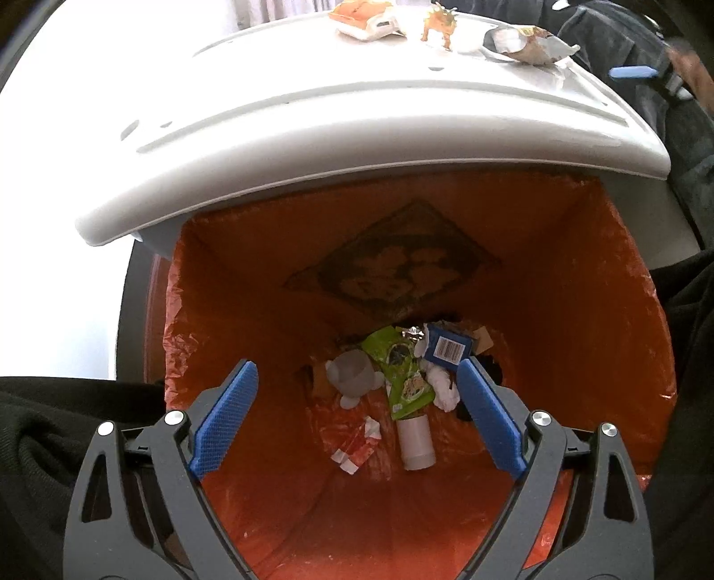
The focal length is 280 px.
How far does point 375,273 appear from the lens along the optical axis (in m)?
0.252

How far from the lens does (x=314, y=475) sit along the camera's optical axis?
0.274 m

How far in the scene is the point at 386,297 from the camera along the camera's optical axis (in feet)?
0.994

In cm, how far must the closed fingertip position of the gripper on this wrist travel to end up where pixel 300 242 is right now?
10.5

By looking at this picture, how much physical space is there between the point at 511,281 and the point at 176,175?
1.138 feet

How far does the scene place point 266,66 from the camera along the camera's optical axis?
0.574 feet

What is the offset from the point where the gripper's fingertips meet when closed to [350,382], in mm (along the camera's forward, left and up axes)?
(235, 13, -92)

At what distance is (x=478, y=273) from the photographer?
0.280 metres

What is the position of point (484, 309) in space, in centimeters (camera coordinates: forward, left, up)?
(36.9, -18.1, -2.7)

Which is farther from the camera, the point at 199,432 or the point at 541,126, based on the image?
the point at 541,126

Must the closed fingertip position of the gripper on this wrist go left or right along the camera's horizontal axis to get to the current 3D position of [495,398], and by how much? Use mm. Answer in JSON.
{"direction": "right", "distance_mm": 46}

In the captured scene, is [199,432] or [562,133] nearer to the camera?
[199,432]

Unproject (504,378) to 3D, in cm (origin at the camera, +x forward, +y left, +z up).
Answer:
(35.1, -21.3, -12.9)

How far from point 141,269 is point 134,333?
14.0 cm

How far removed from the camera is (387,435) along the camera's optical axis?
0.345 m

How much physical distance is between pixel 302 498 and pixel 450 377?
0.811ft

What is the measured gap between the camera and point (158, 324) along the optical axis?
0.457 meters

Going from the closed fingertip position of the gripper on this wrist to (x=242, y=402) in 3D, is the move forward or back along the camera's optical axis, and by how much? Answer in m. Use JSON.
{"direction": "back", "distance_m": 0.035}

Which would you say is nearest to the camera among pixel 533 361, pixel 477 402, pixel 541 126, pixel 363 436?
pixel 477 402

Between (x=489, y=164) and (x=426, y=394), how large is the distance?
30.5 centimetres

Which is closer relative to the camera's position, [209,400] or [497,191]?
[209,400]

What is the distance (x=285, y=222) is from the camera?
17.3cm

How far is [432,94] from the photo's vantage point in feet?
0.432

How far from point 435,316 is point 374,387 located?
131mm

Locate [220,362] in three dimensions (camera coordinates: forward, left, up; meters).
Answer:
(0.164, 0.095, -0.049)

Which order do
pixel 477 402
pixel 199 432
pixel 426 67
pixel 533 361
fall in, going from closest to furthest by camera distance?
pixel 199 432 → pixel 477 402 → pixel 426 67 → pixel 533 361

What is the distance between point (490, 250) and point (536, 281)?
0.292ft
